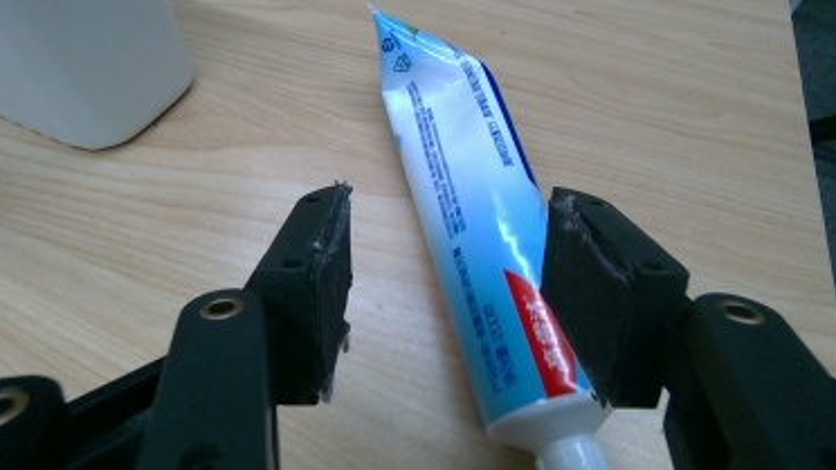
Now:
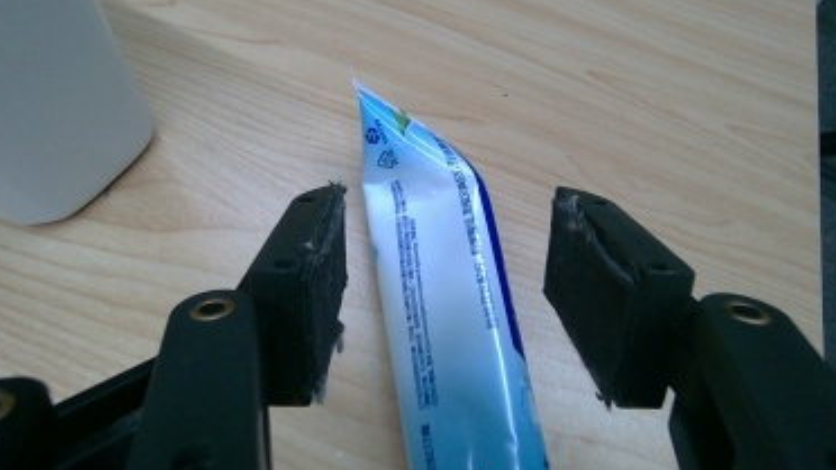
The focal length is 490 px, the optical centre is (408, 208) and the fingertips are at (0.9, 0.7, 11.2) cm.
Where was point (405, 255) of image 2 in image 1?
[425, 132]
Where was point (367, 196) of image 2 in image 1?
[386, 100]
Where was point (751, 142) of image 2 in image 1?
[733, 54]
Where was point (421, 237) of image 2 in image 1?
[438, 118]
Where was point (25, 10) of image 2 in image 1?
out of view
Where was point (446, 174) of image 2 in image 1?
[455, 67]
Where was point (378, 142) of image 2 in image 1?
[393, 49]
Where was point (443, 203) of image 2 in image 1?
[455, 91]
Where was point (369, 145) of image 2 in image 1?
[385, 54]
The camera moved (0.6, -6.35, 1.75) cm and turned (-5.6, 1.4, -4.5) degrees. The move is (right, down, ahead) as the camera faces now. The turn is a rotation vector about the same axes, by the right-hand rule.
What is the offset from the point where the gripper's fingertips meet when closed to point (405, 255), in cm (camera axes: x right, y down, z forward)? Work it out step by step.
In image 1: (425, 132)
Lens distortion: small
Without the rotation = (425, 132) rotated by (5.6, -1.4, 4.5) degrees = (421, 83)
Shift in y = 83 − 255 = -172 px
Pixels from centre = 83 − 208 = -125 px
Depth = (focal length × move down − pixels from centre × move ahead) ÷ shift = (490 × (-6.35) − (-125) × 1.75) ÷ (-172) = (-3111.5 − (-218.75)) ÷ (-172) = -2892.75 ÷ (-172) = 16.8 cm
Right of the camera = (x − centre x) × depth ÷ focal length = (405 − 408) × 16.8 ÷ 490 = -0.1 cm
Down from the camera = (y − centre y) × depth ÷ focal length = (255 − 208) × 16.8 ÷ 490 = 1.6 cm
Offset = (right, down, depth) − fingertips = (-0.1, 1.6, 16.8) − (0.9, 0.7, 11.2) = (-1.0, 0.9, 5.6) cm
Would closing now pinch that exact spot? no
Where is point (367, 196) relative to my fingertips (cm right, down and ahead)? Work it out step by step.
In image 1: (386, 100)
Lens distortion: small
Without the rotation = (386, 100) rotated by (5.6, -1.4, 4.5) degrees = (384, 46)
Shift in y = 46 − 196 = -150 px
Pixels from centre = 46 − 208 = -162 px
Depth = (focal length × move down − pixels from centre × move ahead) ÷ shift = (490 × (-6.35) − (-162) × 1.75) ÷ (-150) = (-3111.5 − (-283.5)) ÷ (-150) = -2828 ÷ (-150) = 18.9 cm
Right of the camera = (x − centre x) × depth ÷ focal length = (367 − 408) × 18.9 ÷ 490 = -1.6 cm
Down from the camera = (y − centre y) × depth ÷ focal length = (196 − 208) × 18.9 ÷ 490 = -0.5 cm
Offset = (right, down, depth) − fingertips = (-1.6, -0.5, 18.9) − (0.9, 0.7, 11.2) = (-2.5, -1.2, 7.7) cm
Would closing now pinch that exact spot? no
